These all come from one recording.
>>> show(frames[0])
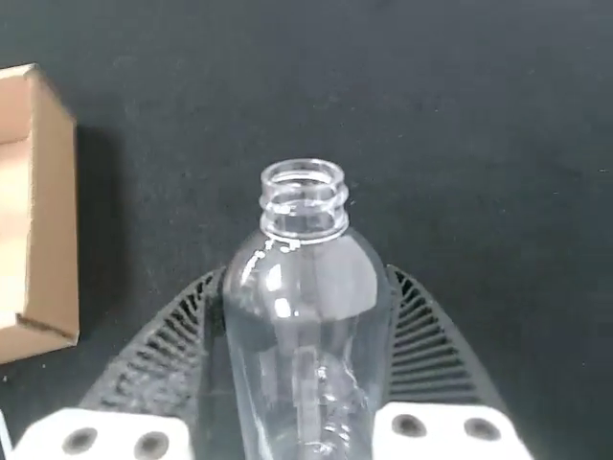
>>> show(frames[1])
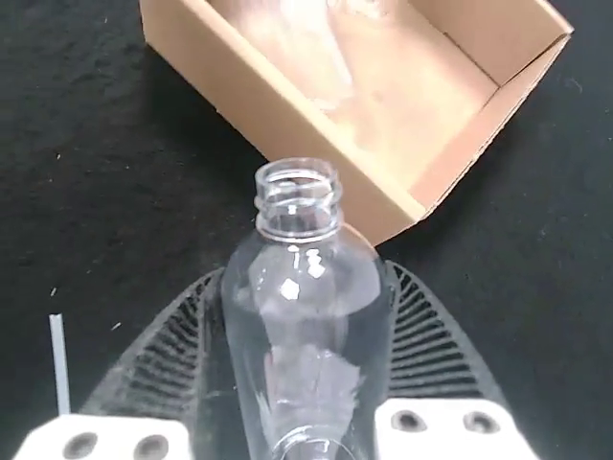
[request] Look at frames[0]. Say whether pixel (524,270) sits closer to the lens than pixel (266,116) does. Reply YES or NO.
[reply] YES
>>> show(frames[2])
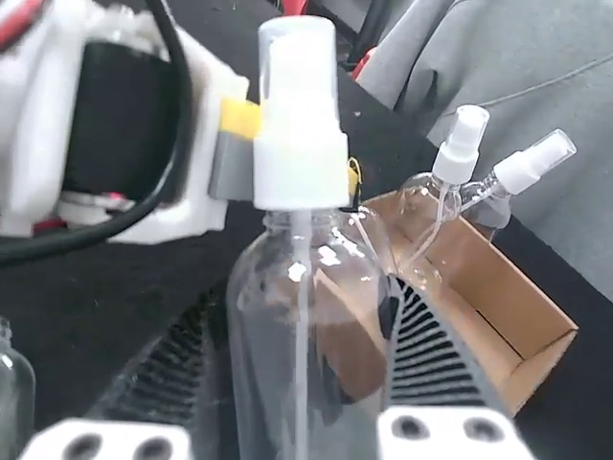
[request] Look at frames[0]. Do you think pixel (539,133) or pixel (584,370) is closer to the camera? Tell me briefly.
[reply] Pixel (584,370) is in front.
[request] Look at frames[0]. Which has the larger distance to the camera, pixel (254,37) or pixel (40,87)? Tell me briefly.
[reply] The farther one is pixel (254,37).
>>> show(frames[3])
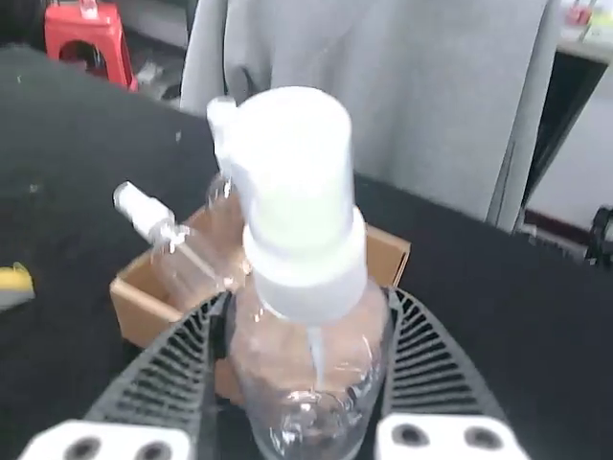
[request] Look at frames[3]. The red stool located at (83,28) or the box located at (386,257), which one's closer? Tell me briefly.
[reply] Pretty sure it's the box.
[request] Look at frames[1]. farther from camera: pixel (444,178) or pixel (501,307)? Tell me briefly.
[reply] Pixel (501,307).
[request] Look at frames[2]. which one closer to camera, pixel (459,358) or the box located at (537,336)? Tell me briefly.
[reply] Pixel (459,358) is closer to the camera.
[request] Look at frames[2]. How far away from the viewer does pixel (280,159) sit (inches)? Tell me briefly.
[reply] Approximately 4 inches.
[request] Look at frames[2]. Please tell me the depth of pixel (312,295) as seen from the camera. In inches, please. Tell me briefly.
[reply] About 4 inches.
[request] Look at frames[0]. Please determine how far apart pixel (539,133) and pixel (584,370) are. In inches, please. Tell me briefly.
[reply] Close to 5 inches.
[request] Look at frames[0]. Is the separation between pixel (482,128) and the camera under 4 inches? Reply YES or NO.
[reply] NO
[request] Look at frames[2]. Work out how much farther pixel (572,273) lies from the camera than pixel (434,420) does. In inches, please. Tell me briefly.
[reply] My estimate is 14 inches.
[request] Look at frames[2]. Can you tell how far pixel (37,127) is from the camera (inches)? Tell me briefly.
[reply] I'd estimate 3 inches.
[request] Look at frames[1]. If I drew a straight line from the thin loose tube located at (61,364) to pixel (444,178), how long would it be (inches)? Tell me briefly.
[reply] 7 inches or so.
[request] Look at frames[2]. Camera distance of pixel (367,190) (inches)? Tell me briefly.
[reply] It's roughly 16 inches from the lens.
